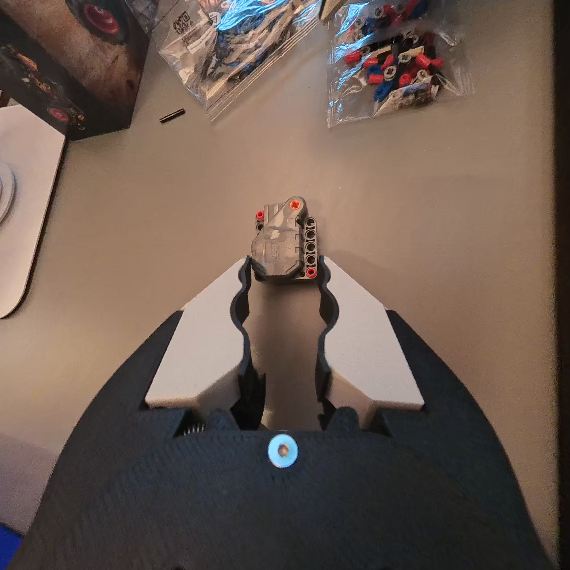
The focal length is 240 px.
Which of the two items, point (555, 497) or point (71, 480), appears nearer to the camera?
point (71, 480)

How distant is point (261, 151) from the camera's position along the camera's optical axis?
18.4cm

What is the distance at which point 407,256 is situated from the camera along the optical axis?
5.77 inches

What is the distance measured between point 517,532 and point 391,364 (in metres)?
0.037

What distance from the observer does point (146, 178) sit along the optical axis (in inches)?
8.10

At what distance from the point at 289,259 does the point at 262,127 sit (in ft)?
0.399

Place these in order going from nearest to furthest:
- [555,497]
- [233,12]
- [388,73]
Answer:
[555,497] → [388,73] → [233,12]

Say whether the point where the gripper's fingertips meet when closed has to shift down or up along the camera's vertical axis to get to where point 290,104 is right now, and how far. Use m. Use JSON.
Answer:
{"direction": "up", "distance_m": 0.125}

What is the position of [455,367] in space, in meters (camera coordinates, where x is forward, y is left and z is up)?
(0.130, -0.093, -0.045)

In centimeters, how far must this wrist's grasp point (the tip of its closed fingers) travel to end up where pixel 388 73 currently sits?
15.0

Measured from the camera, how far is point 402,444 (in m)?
0.054

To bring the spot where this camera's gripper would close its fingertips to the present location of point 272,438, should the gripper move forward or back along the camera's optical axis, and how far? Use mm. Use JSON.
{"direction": "back", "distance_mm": 100}

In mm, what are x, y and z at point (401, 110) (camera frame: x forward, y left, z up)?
(164, -80, 120)

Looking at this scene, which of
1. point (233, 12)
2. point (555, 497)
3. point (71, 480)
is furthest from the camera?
point (233, 12)

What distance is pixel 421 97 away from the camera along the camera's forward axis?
157mm

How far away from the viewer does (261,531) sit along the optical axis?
3.9 cm

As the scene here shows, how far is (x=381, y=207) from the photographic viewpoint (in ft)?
0.510

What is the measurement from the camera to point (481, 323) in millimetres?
131

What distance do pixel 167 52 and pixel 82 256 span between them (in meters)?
0.194

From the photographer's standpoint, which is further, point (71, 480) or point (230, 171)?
point (230, 171)

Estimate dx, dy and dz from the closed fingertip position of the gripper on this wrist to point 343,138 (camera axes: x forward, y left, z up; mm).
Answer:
(19, -42, 89)

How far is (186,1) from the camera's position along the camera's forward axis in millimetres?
204

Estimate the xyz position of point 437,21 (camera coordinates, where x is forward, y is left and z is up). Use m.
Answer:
(0.166, -0.106, 0.183)

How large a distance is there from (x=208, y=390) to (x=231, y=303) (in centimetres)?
3.8

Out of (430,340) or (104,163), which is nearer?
(430,340)

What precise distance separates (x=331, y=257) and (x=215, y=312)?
0.092 m

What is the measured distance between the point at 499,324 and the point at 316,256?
0.105 meters
